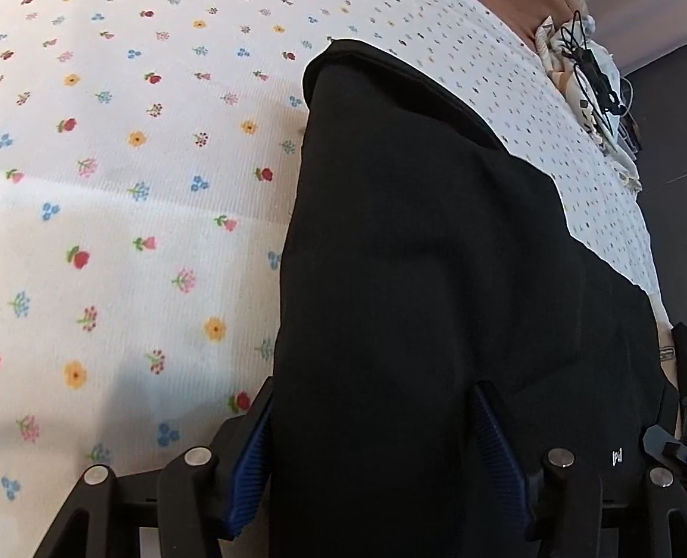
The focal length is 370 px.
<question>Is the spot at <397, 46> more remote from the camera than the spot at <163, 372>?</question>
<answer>Yes</answer>
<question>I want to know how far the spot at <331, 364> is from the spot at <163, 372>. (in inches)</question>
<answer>2.1 inches</answer>
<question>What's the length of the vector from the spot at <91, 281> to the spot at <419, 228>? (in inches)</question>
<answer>4.3 inches</answer>
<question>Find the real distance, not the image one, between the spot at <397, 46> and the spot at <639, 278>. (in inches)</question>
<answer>17.3 inches</answer>
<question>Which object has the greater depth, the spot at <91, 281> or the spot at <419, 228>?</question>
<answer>The spot at <419, 228></answer>
